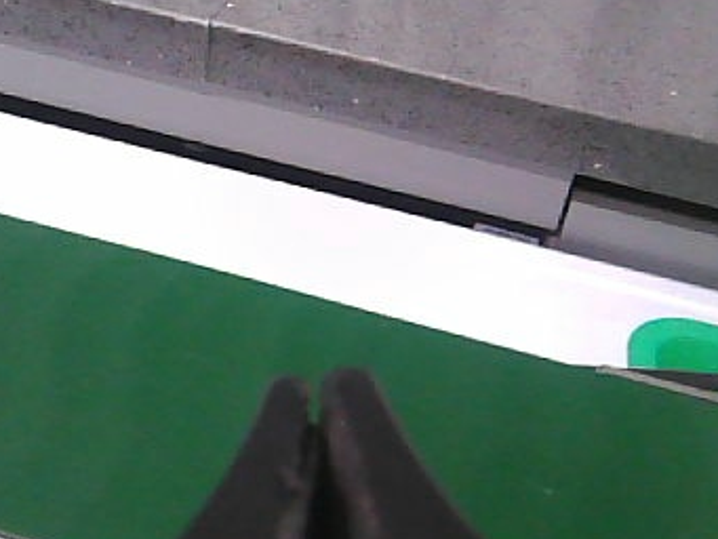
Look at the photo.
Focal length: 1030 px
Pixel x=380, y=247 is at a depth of 59 cm.
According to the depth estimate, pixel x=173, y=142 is 63 cm from the camera.
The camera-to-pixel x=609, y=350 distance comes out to 55 cm.
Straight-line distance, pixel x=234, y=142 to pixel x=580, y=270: 22 cm.
